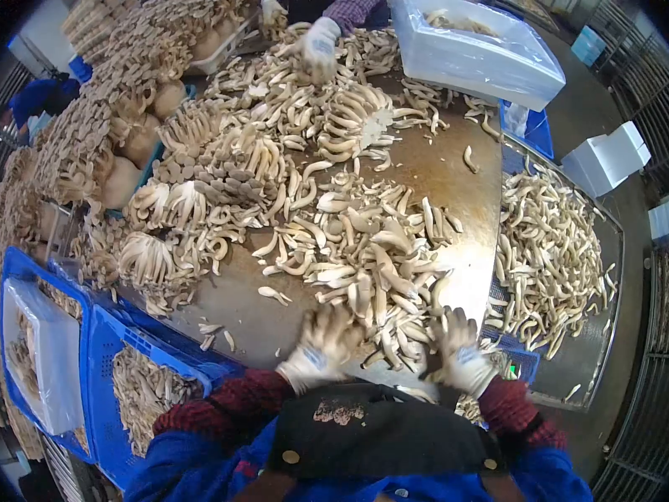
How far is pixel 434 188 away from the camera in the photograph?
53.5 cm

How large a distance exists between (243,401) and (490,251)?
0.564 metres

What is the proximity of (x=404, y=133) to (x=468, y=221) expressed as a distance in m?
0.263

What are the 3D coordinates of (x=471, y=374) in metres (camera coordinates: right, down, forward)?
(0.235, 0.209, 0.360)

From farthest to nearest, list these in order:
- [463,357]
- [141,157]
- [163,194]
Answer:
[141,157], [163,194], [463,357]

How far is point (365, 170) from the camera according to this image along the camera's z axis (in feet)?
1.830

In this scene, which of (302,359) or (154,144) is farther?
(154,144)

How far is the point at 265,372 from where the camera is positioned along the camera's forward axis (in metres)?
0.378

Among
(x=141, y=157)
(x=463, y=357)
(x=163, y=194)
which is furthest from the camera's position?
(x=141, y=157)

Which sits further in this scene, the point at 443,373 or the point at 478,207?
the point at 478,207

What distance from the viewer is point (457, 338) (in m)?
0.425

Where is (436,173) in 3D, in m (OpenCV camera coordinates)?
(0.234, -0.181, 0.545)

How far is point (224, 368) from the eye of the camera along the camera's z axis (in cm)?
45.5

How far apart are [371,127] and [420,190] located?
174 millimetres

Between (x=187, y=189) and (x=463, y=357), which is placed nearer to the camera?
(x=463, y=357)

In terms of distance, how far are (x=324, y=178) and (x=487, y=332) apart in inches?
22.43

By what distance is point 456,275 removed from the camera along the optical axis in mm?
493

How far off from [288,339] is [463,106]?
2.518 ft

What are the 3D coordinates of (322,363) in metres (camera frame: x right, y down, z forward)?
(-0.021, 0.188, 0.404)

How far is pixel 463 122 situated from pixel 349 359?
26.18 inches

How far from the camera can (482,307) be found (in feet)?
1.554

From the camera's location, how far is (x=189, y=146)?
18.81 inches

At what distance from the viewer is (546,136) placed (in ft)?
4.375
